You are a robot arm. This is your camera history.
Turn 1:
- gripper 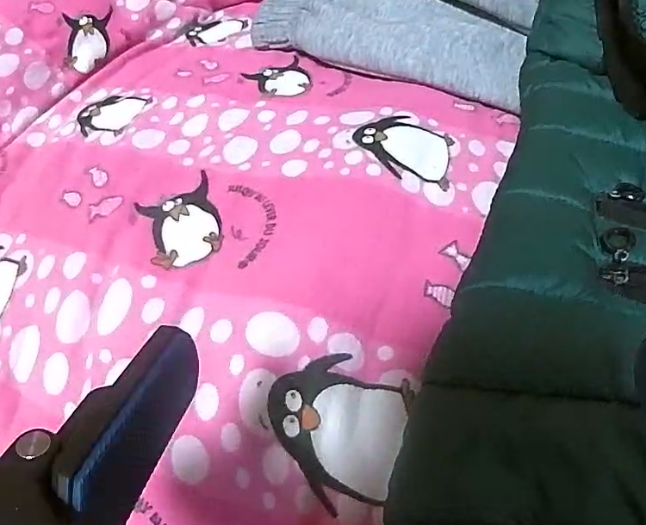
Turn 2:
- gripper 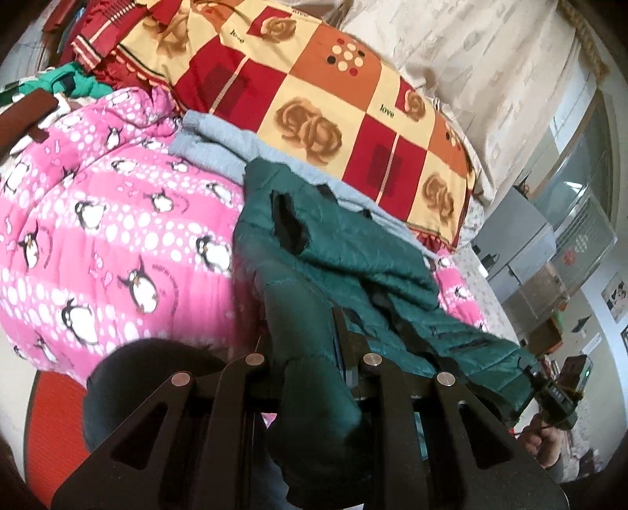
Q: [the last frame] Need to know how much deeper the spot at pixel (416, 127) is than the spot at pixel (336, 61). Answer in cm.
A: I'd say 13.7 centimetres.
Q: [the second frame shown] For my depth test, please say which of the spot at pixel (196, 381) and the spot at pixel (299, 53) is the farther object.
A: The spot at pixel (299, 53), it's more distant.
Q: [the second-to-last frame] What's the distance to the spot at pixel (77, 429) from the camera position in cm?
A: It's roughly 8.0 centimetres from the lens.
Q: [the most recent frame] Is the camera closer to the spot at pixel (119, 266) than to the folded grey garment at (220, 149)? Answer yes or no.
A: yes
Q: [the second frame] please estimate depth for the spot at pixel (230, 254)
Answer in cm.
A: I'd say 30.2 centimetres.
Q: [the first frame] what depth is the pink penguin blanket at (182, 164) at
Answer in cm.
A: About 26.7 centimetres from the camera.
